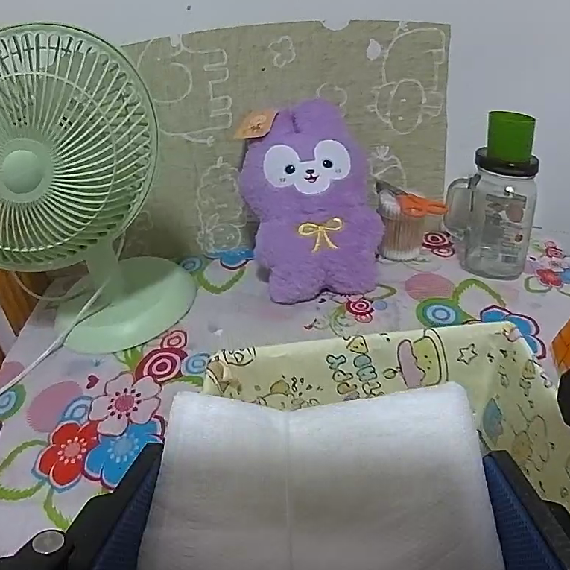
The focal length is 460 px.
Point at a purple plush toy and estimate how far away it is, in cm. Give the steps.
Pixel: (315, 210)
Opposite edges: (253, 216), (371, 186)
Size in pixels = √((371 - 253)² + (216 - 186)²) = 122 px
Real size ≈ 13.0 cm
Distance from the camera = focal length · real size / size in pixels = 460 · 13.0 / 122 = 49.0 cm
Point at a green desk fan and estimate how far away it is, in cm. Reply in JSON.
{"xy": [36, 165], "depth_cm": 27.4}
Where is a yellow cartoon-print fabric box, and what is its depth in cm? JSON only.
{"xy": [527, 404], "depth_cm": 25.3}
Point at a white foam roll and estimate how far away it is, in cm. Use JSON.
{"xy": [319, 523], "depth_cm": 9.5}
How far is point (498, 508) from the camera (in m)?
0.094
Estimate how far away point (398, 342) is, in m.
0.278
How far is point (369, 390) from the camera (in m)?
0.294
